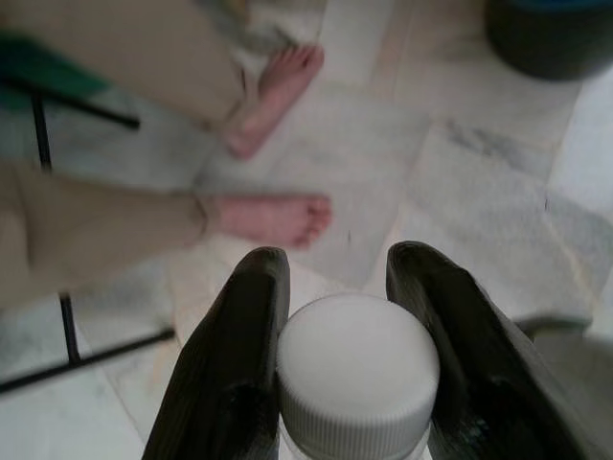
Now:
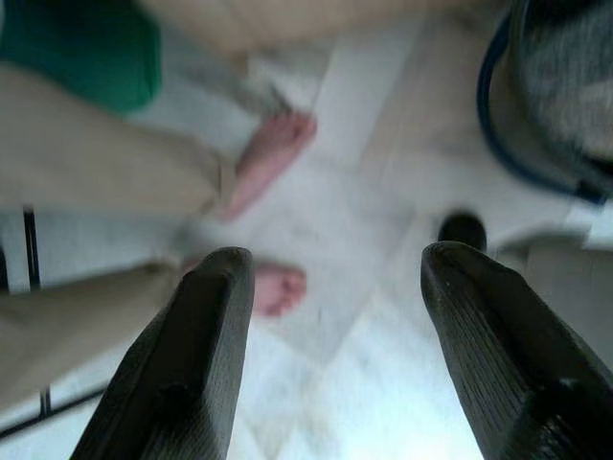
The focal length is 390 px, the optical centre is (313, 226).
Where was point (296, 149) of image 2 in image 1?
[307, 76]
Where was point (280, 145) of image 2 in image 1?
[292, 72]
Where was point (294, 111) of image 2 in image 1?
[300, 46]
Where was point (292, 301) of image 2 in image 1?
[319, 226]
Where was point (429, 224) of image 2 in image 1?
[445, 131]
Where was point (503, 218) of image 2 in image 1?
[515, 113]
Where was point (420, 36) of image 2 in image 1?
out of view
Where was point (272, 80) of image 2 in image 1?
[275, 22]
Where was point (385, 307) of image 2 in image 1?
[414, 216]
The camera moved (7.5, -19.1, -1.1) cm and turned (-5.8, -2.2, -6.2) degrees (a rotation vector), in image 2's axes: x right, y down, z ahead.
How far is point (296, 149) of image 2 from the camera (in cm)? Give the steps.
Match in image 1: (307, 76)
Lens distortion: small
Corrected for the turn = (307, 76) rotated by (5.8, 2.2, 6.2) degrees = (341, 30)
Disparity in y = 30 - 149 = -119 px
Pixels from centre = 30 - 226 = -196 px
Depth = (focal length · move down - pixels from centre · move ahead) / disparity = (390 · (-19.1) - (-196) · (-1.1)) / (-119) = (-7449 - 215.6) / (-119) = -7664.6 / (-119) = 64.4 cm
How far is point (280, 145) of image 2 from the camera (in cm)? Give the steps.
Match in image 1: (292, 72)
Lens distortion: small
Corrected for the turn = (292, 72) rotated by (5.8, 2.2, 6.2) degrees = (326, 24)
Disparity in y = 24 - 145 = -121 px
Pixels from centre = 24 - 226 = -202 px
Depth = (focal length · move down - pixels from centre · move ahead) / disparity = (390 · (-19.1) - (-202) · (-1.1)) / (-121) = (-7449 - 222.2) / (-121) = -7671.2 / (-121) = 63.4 cm
